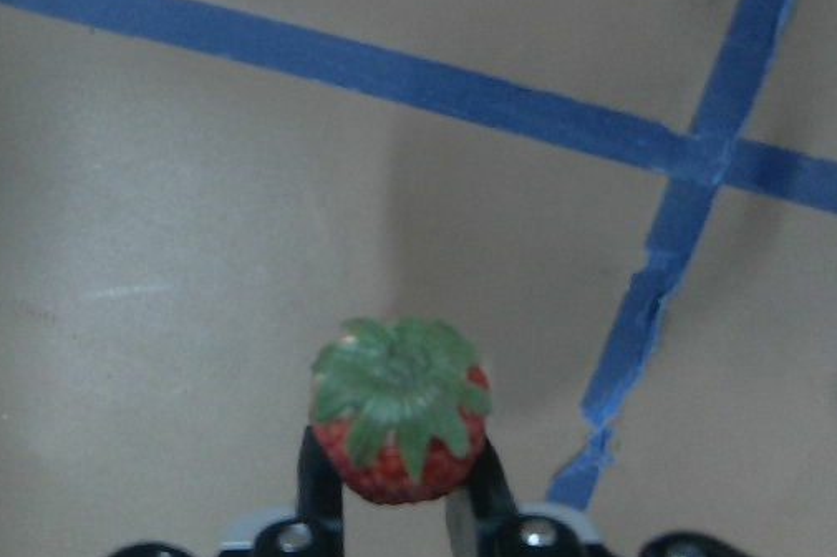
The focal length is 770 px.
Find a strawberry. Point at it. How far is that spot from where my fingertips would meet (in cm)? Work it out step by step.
Where the fingertips would meet: at (394, 473), depth: about 16.0 cm
Strawberry: at (401, 402), depth: about 12.8 cm
Ahead = object depth - fingertip depth = 12.8 - 16.0 = -3.2 cm
Right of the fingertips: about -0.1 cm
Down from the fingertips: about -2.4 cm
Distance = sqrt(ahead^2 + right^2 + down^2) = sqrt((-3.2)^2 + (-0.1)^2 + (-2.4)^2) = 4.0 cm
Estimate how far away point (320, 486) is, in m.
0.13
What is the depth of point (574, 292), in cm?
16.1
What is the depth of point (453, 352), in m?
0.14
